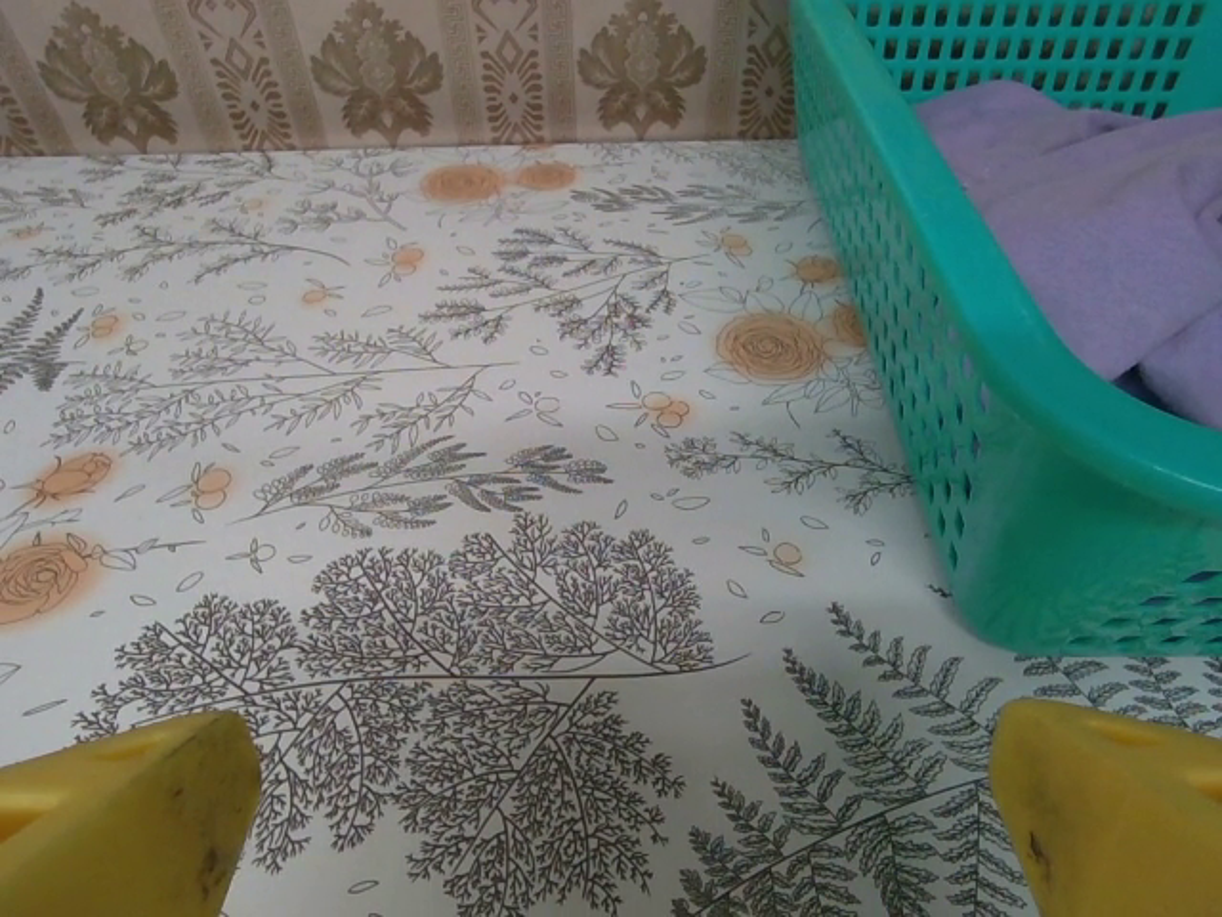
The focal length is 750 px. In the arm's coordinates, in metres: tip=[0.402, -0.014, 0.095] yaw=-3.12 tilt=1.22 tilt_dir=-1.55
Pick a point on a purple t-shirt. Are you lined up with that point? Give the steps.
Purple t-shirt: at (1108, 213)
Where the gripper would land if lowered vertically: (628, 912)
Error right in the image ≈ 0.122 m
Error up in the image ≈ 0.129 m
Image right, in the arm's axes = (cos(yaw), sin(yaw)) = (cos(-3.12), sin(-3.12)) = (-1.000, -0.022)
Image up, in the arm's axes = (-sin(yaw), cos(yaw)) = (0.022, -1.000)
Move = error right × image right + error up × image up = 0.122 × (-1.000, -0.022) + 0.129 × (0.022, -1.000) = (-0.119, -0.132) m
New position = tip + move = (0.402, -0.014) + (-0.119, -0.132) = (0.283, -0.146) m
Distance to move = √((-0.119)² + (-0.132)²) = 0.178 m
Lined up (within 0.02 m)? 0.178 ≥ 0.02, so no
